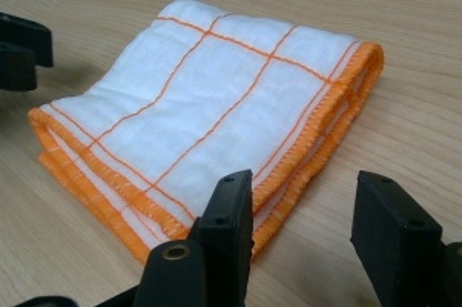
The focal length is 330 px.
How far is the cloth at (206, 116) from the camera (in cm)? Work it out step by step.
True size ≈ 12.9 cm
Edges: (104, 222), (296, 26)
Size in the image = sqrt((296 - 104)^2 + (222 - 26)^2) = 274 px
Depth = focal length * true size / size in the image = 330 * 12.9 / 274 = 15.5 cm
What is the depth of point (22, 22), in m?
0.195
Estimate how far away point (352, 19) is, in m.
0.215
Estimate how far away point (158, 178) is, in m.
0.144
